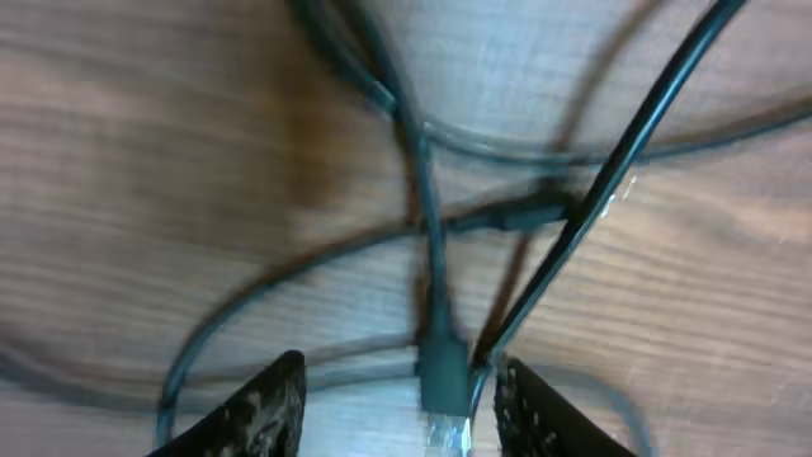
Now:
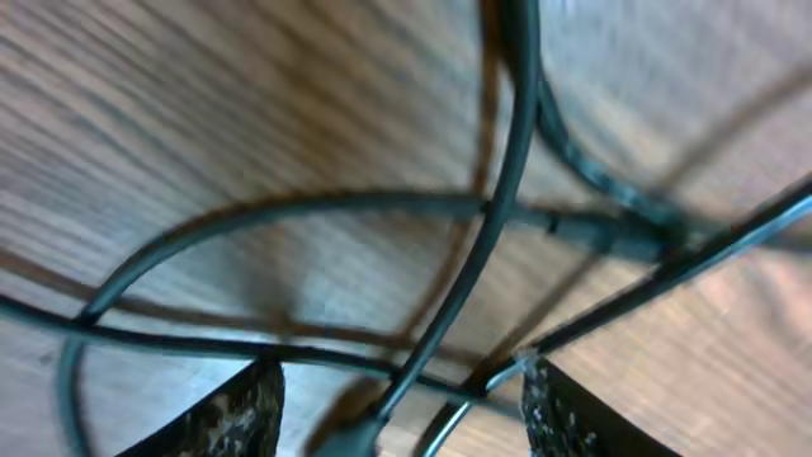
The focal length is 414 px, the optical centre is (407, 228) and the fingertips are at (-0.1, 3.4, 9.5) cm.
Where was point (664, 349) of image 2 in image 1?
[633, 296]
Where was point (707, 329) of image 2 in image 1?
[663, 267]
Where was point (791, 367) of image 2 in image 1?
[779, 270]
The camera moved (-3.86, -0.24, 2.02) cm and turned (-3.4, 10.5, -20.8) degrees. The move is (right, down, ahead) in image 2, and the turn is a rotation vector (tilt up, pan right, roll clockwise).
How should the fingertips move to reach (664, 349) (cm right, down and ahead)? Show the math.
Same point in image 1: (633, 296)
Lens distortion: small
Corrected for the turn = (633, 296) rotated by (3.4, -10.5, 20.8) degrees = (512, 324)
Disparity in x = 512 − 664 = -152 px
Pixels from centre = 512 − 407 = 105 px
Depth = (focal length × move right − pixels from centre × move ahead) ÷ disparity = (414 × (-3.86) − 105 × 2.02) ÷ (-152) = (-1598.04 − 212.1) ÷ (-152) = -1810.14 ÷ (-152) = 11.9 cm
Right of the camera = (x − centre x) × depth ÷ focal length = (664 − 407) × 11.9 ÷ 414 = 7.4 cm
Down from the camera = (y − centre y) × depth ÷ focal length = (349 − 228) × 11.9 ÷ 414 = 3.5 cm
Offset = (right, down, depth) − fingertips = (7.4, 3.5, 11.9) − (-0.1, 3.4, 9.5) = (7.5, 0.1, 2.4) cm
Is that point where the fingertips would close? no
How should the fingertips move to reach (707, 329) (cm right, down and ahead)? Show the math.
Same point in image 1: (663, 267)
Lens distortion: small
Corrected for the turn = (663, 267) rotated by (3.4, -10.5, 20.8) degrees = (545, 308)
Disparity in x = 545 − 707 = -162 px
Pixels from centre = 545 − 407 = 138 px
Depth = (focal length × move right − pixels from centre × move ahead) ÷ disparity = (414 × (-3.86) − 138 × 2.02) ÷ (-162) = (-1598.04 − 278.76) ÷ (-162) = -1876.8 ÷ (-162) = 11.6 cm
Right of the camera = (x − centre x) × depth ÷ focal length = (707 − 407) × 11.6 ÷ 414 = 8.4 cm
Down from the camera = (y − centre y) × depth ÷ focal length = (329 − 228) × 11.6 ÷ 414 = 2.8 cm
Offset = (right, down, depth) − fingertips = (8.4, 2.8, 11.6) − (-0.1, 3.4, 9.5) = (8.5, -0.6, 2.1) cm
Is that point where the fingertips would close? no
